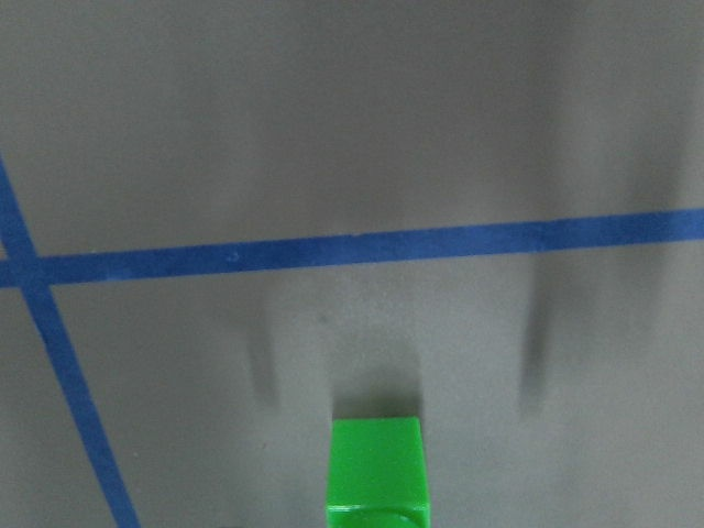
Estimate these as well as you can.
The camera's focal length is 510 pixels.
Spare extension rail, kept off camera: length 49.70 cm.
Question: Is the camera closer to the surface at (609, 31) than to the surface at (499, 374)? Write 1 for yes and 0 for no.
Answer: 1

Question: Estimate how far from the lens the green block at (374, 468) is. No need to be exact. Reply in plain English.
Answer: 165 millimeters from the camera.

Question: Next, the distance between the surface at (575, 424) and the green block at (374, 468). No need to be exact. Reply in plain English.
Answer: Around 78 millimeters.

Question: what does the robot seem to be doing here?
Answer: Probably lining up to pick up a block.

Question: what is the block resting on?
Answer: The block is sitting on a grey surface marked with tape lines.

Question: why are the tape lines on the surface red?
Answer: They aren't red, they're blue.

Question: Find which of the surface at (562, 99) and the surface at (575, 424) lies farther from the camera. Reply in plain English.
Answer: The surface at (575, 424), by depth.

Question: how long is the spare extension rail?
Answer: The spare extension rail is 49.70 cm long.

